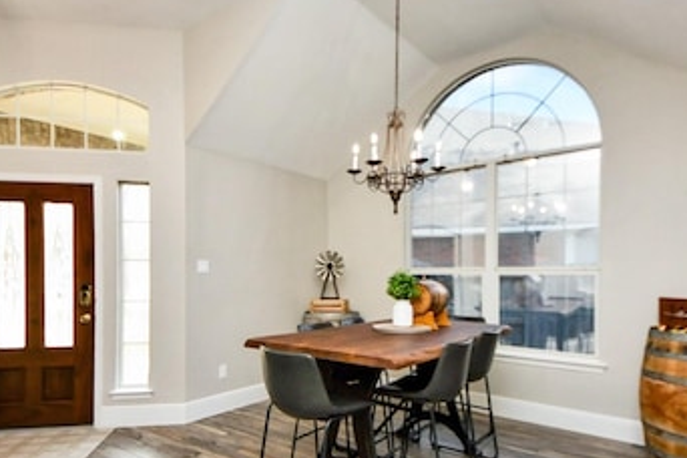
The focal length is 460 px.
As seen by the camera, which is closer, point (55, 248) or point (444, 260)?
point (55, 248)

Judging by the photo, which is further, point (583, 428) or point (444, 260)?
point (444, 260)

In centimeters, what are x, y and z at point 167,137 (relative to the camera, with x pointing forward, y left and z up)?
(377, 142, 70)

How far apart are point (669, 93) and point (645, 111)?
165mm

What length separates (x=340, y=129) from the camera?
4677 millimetres

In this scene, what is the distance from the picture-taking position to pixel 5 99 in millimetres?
3624

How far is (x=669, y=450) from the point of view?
8.51 feet

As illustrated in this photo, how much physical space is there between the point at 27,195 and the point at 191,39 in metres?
1.76

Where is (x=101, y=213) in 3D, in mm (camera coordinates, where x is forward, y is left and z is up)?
(3606, 1909, 91)

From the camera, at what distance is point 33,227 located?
138 inches

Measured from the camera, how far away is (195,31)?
3.75m

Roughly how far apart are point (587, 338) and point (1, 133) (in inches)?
188

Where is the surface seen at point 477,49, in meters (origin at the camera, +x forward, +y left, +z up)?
(4.21, -1.13, 1.50)

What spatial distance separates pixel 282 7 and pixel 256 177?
156cm

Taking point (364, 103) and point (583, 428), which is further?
point (364, 103)

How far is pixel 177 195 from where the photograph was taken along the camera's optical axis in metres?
3.73

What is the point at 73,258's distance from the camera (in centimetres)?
358

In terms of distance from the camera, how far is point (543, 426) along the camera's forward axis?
3.53 m

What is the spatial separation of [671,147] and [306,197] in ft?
10.0

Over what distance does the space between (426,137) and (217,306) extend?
2513mm

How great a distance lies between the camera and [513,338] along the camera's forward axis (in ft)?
12.7
